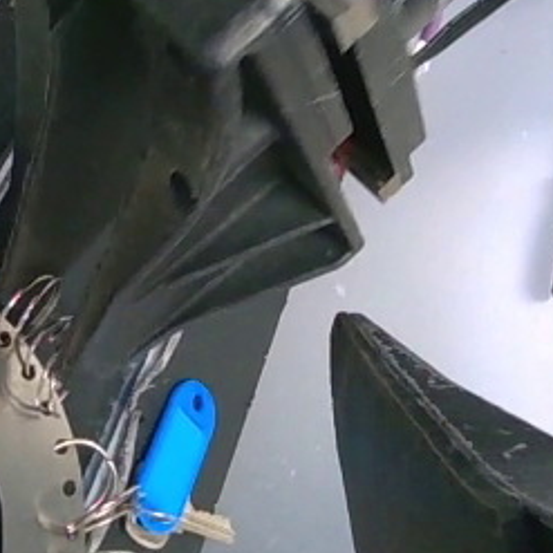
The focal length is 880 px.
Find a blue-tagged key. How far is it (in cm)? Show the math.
Location: (182, 439)
Edge pixels: (148, 532), (201, 384)
Apparent span = √((201 − 148)² + (532 − 384)²) = 157 px
True span ≈ 4.8 cm
Distance = focal length × true span / apparent span = 880 × 4.8 / 157 = 26.9 cm
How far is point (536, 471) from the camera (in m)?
0.080
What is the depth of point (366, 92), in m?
0.160
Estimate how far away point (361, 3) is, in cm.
12.8
